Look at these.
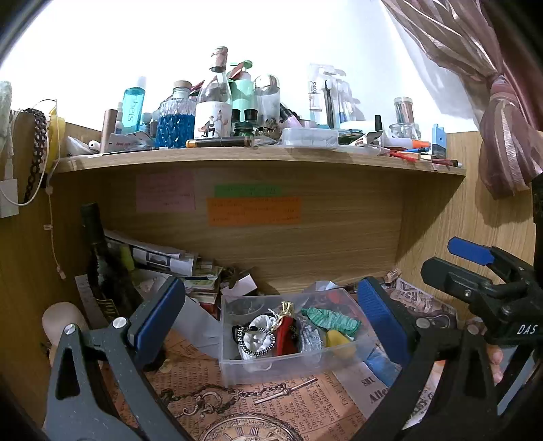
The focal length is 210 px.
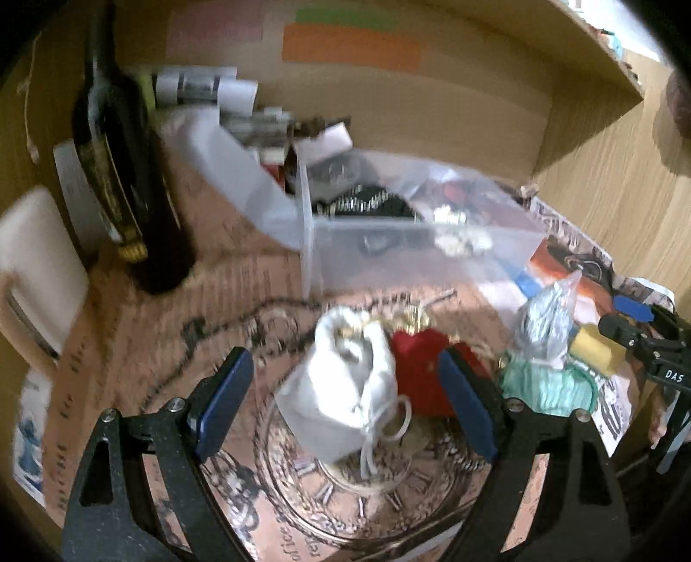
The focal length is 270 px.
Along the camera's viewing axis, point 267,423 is 140 millimeters out.
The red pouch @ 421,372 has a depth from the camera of 144 millimeters.
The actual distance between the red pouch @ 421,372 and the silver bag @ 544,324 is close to 137 millimeters.
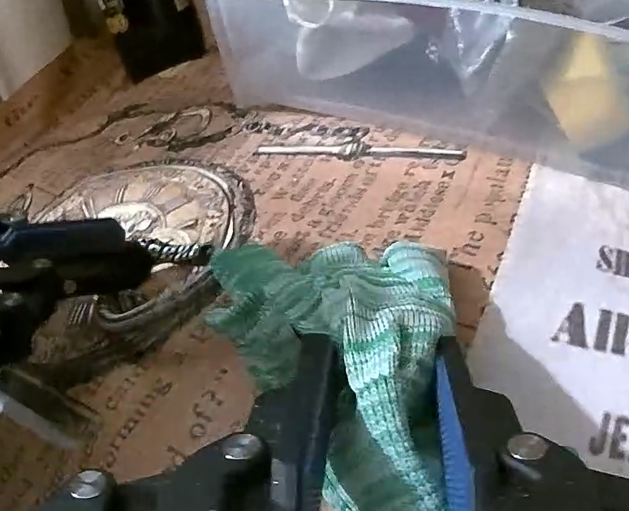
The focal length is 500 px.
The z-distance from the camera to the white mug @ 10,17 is 325 millimeters.
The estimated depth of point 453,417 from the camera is 88 millimeters.
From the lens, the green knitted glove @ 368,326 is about 117 millimeters away.
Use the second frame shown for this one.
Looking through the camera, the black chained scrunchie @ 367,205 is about 239 millimeters away.
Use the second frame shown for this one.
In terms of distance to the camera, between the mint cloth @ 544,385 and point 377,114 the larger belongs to point 377,114.
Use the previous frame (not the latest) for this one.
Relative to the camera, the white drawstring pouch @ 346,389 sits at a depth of 113 millimeters.
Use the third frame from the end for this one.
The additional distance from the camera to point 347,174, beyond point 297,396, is 250 millimeters.
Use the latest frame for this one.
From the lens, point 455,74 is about 198 millimeters away.
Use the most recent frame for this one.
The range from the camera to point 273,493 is 73 millimeters.
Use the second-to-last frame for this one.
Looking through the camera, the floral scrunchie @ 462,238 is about 204 millimeters away.
